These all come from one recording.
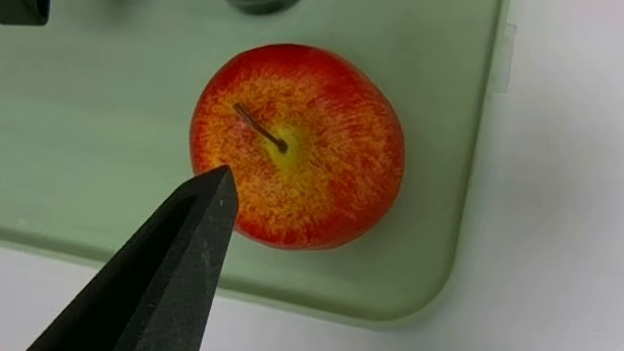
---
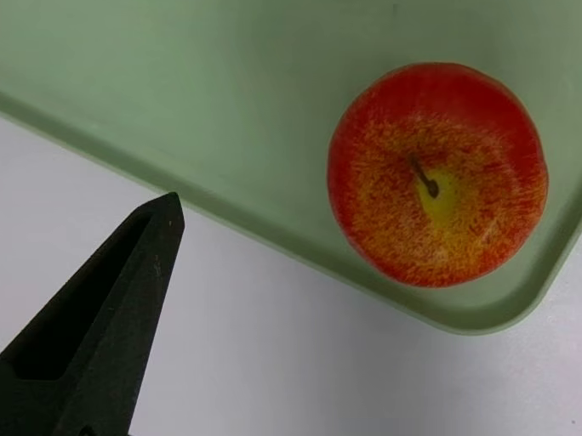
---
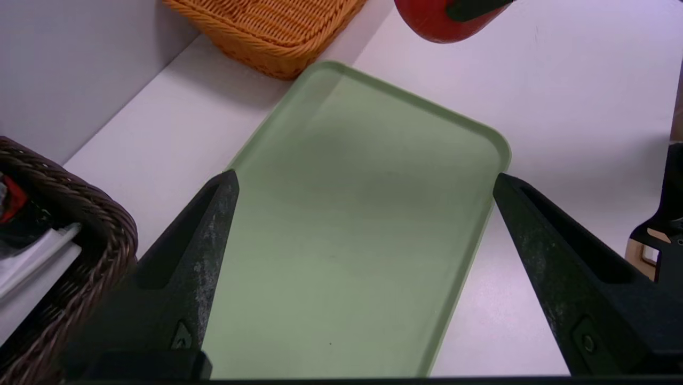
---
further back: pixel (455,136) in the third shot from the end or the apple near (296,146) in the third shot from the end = pixel (455,136) in the third shot from the end
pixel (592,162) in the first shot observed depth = 26.2 centimetres
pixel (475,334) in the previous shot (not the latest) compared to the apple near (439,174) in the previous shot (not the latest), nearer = the apple near (439,174) in the previous shot (not the latest)
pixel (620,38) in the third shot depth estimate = 48.3 centimetres
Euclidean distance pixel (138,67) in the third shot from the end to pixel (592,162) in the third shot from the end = 22.1 centimetres
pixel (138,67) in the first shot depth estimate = 34.5 centimetres
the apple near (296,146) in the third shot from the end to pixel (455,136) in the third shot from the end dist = 8.1 centimetres
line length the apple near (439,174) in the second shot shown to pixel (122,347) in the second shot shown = 12.1 centimetres
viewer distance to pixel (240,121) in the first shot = 24.2 centimetres
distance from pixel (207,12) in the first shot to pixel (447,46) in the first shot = 11.9 centimetres
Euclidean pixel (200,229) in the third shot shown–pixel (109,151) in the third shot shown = 38.1 centimetres
